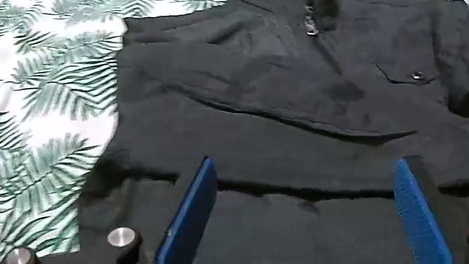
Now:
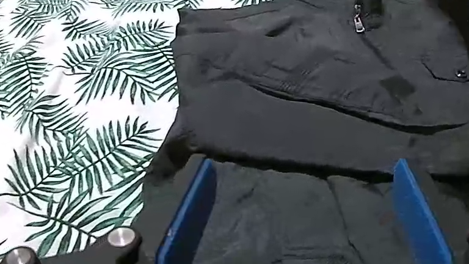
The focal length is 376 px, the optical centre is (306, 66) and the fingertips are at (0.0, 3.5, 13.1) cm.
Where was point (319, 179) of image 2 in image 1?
[254, 197]
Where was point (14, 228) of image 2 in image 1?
out of view
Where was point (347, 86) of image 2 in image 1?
[290, 95]
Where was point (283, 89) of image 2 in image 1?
[222, 100]
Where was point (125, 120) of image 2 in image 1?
[65, 137]
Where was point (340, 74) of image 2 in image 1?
[282, 83]
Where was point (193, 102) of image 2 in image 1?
[127, 119]
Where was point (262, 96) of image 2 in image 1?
[201, 108]
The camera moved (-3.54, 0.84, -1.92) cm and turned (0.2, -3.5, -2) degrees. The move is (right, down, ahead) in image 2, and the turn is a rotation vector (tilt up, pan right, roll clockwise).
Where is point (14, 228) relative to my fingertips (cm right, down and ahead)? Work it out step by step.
In image 1: out of view, so can't triangulate
Depth by eye ≈ 20.6 cm
Right of the camera ≈ -22.7 cm
Down from the camera ≈ 12.6 cm
From the fingertips = (right, down, depth) - fingertips = (-22.7, 12.6, 20.6) - (0.0, 3.5, 13.1) = (-22.7, 9.1, 7.5) cm
Between the fingers? no
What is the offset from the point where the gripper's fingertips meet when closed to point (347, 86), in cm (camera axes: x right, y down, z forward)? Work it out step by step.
In image 1: (290, 95)
Lens distortion: small
With the camera's turn undone = (290, 95) rotated by (-0.2, 3.5, 2) degrees = (312, 96)
Shift in x = 312 - 347 = -35 px
Pixels from centre = 312 - 306 = 6 px
Depth = (focal length * move right - pixels from centre * move ahead) / shift = (376 * (-3.54) - 6 * (-1.92)) / (-35) = (-1331.04 - (-11.52)) / (-35) = -1319.52 / (-35) = 37.7 cm
Right of the camera = (x - centre x) * depth / focal length = (347 - 306) * 37.7 / 376 = 4.1 cm
Down from the camera = (y - centre y) * depth / focal length = (86 - 66) * 37.7 / 376 = 2.0 cm
From the fingertips = (right, down, depth) - fingertips = (4.1, 2.0, 37.7) - (0.0, 3.5, 13.1) = (4.1, -1.5, 24.6) cm
Between the fingers? no
